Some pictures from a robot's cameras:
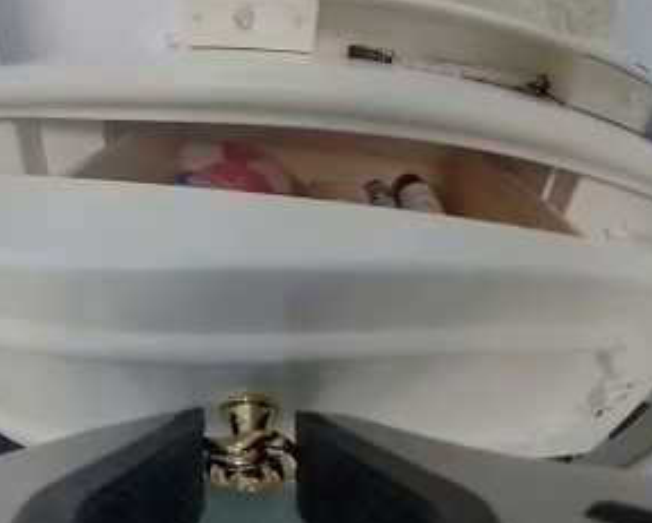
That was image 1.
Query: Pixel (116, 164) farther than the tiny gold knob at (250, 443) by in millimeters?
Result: 120 mm
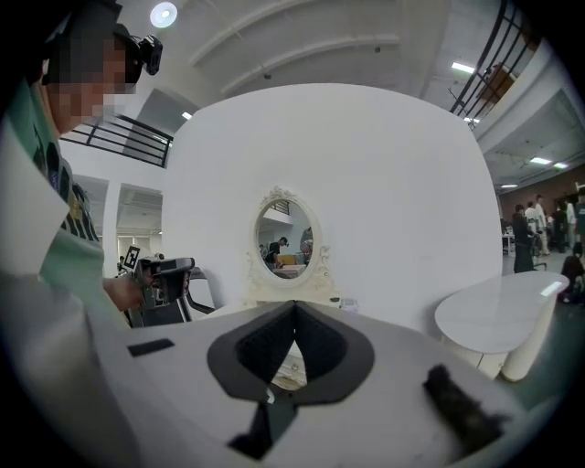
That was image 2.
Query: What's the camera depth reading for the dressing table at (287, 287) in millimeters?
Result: 935 mm
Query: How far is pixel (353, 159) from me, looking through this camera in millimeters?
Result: 790 mm
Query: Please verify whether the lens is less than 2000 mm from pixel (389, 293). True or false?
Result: true
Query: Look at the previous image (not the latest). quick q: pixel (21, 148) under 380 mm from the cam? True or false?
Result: true
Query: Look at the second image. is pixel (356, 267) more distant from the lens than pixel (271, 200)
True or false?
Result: false
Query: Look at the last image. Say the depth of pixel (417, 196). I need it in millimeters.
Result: 659 mm
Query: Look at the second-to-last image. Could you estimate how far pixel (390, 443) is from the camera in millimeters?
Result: 84 mm
